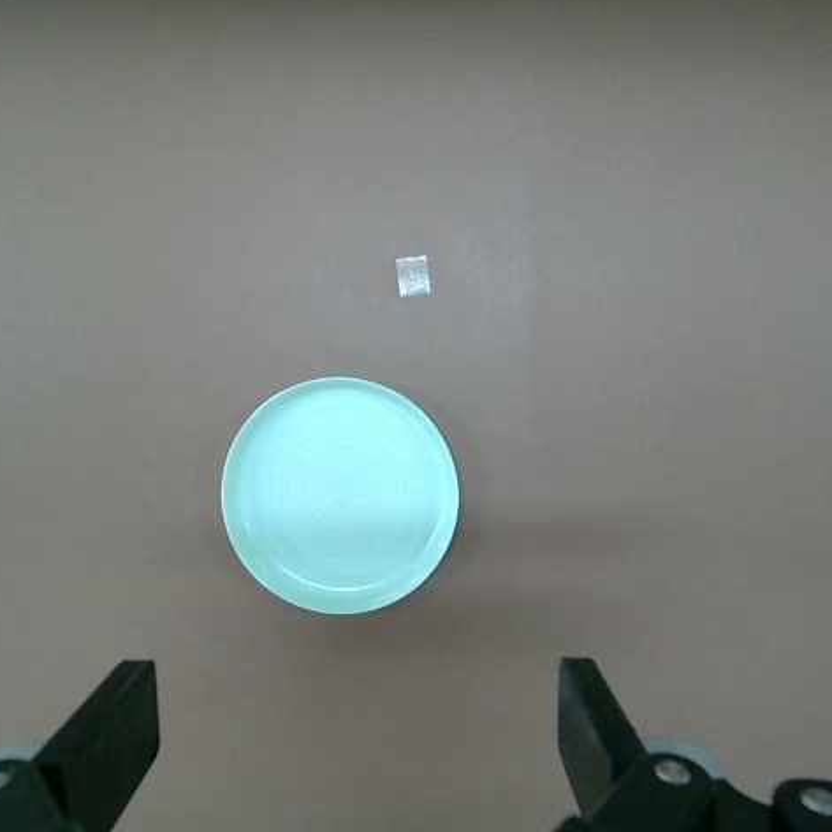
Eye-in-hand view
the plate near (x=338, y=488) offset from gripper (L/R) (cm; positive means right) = -4
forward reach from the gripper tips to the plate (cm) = 38
